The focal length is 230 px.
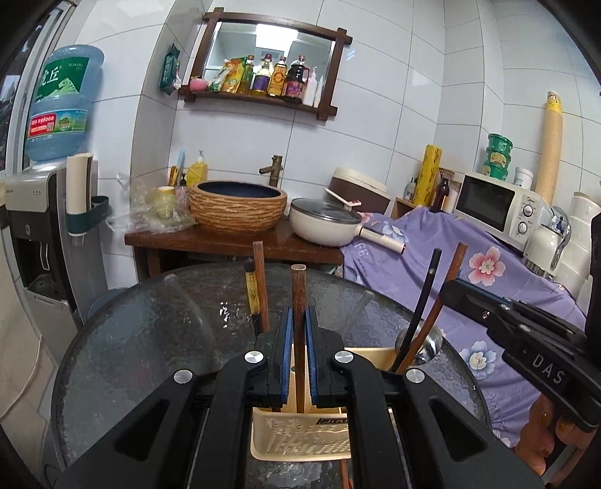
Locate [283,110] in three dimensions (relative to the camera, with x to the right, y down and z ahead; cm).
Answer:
(-8.1, -69.4, 96.9)

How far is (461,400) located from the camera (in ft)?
0.942

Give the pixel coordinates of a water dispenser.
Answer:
[49, 188]

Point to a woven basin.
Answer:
(237, 207)

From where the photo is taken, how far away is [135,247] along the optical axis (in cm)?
70.8

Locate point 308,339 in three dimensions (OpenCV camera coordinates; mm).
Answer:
(3, 37, 93)

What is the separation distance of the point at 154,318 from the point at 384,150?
129.4 centimetres

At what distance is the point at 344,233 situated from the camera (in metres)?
0.809

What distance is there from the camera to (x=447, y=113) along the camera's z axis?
1012 mm

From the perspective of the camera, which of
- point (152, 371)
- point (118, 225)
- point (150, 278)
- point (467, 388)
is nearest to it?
point (152, 371)

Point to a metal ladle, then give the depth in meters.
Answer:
[432, 347], 0.179 meters

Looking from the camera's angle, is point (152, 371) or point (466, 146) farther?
point (466, 146)

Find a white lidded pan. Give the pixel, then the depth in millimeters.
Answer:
[327, 222], 779 millimeters

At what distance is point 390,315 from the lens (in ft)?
1.729

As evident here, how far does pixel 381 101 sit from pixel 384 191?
0.542 meters

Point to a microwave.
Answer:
(496,203)

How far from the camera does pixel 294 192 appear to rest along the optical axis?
1.163 meters

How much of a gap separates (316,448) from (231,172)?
111.8cm

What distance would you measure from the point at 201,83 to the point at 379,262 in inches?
42.36

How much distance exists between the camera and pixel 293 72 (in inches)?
31.77

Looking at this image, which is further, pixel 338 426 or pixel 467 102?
pixel 467 102

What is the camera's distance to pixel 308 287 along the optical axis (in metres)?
0.591

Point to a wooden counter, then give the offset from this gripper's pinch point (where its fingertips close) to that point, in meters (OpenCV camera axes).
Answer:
[233, 241], offset (-0.222, -0.074, 0.618)
